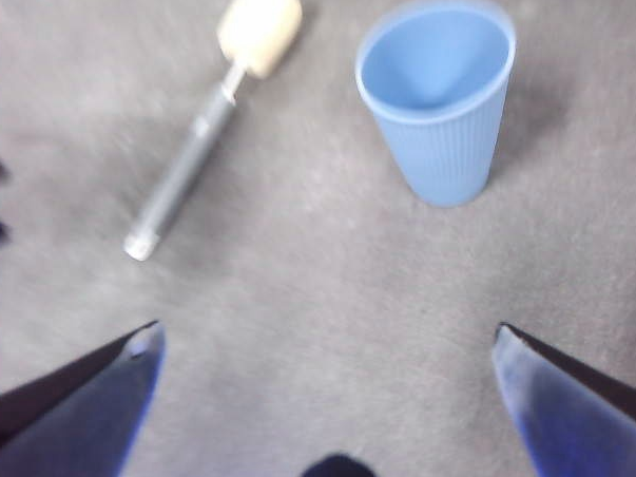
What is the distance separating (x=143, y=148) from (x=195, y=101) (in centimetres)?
6.6

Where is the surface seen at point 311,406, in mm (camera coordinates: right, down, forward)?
(-4, 106, 298)

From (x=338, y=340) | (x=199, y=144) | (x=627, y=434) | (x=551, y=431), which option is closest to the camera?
(x=627, y=434)

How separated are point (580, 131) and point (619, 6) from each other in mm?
121

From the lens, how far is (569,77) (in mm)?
346

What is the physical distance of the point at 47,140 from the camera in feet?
1.663

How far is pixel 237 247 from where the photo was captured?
1.215ft

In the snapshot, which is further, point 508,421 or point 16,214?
point 16,214

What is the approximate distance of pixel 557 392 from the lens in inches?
3.99

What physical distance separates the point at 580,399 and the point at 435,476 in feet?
0.638

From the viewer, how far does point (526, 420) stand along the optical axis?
11.3cm

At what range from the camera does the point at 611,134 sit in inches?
12.43

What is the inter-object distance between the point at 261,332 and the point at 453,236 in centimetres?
14.8

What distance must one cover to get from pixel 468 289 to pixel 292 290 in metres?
0.120

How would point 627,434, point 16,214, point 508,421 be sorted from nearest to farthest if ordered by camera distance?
point 627,434, point 508,421, point 16,214

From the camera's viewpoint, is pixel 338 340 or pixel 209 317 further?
pixel 209 317

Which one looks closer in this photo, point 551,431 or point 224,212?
point 551,431

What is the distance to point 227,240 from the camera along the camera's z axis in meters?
0.377

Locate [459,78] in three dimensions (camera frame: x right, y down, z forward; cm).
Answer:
(8.7, -9.8, 29.0)

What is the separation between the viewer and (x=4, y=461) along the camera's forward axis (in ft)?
0.243

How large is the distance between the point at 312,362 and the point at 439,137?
0.532ft

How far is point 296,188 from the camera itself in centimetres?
37.9

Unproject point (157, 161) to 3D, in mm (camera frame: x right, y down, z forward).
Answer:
(-147, -70, 441)
